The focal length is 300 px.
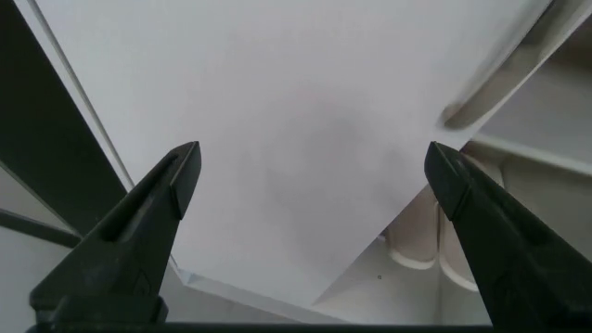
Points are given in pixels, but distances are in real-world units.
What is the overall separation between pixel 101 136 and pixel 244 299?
0.589 m

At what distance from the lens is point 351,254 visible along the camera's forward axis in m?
0.399

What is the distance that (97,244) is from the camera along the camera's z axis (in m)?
0.074

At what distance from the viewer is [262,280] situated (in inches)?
22.90

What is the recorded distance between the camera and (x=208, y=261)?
22.25 inches

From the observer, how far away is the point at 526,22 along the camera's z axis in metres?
0.147

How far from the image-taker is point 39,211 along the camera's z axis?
632 mm

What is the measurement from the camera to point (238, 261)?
1.707 feet

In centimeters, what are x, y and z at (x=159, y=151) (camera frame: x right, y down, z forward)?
(-14.0, -1.5, 30.9)

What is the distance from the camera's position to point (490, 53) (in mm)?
160

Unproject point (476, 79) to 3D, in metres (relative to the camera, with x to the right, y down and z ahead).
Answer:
(0.104, -0.050, 0.174)

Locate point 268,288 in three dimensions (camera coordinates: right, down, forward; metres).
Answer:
(-0.055, 0.246, 0.613)

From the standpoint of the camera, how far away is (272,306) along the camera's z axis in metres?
0.746

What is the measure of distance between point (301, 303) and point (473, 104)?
56.7cm
